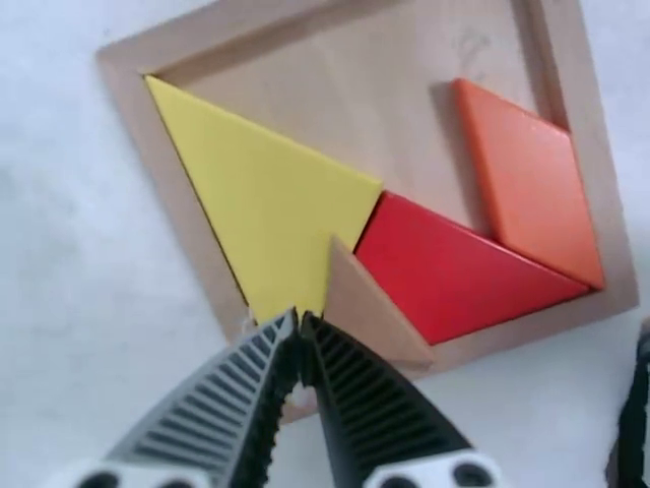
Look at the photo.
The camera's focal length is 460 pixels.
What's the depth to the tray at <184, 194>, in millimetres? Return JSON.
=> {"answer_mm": 127}
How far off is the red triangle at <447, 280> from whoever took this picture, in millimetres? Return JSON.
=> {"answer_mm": 133}
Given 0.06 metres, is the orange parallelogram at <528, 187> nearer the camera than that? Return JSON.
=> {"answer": false}
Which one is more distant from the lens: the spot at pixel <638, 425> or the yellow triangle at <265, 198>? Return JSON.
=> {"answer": "spot at pixel <638, 425>"}
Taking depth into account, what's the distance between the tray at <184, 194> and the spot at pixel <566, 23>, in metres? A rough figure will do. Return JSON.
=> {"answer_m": 0.11}
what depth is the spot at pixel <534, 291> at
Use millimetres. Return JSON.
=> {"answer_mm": 134}
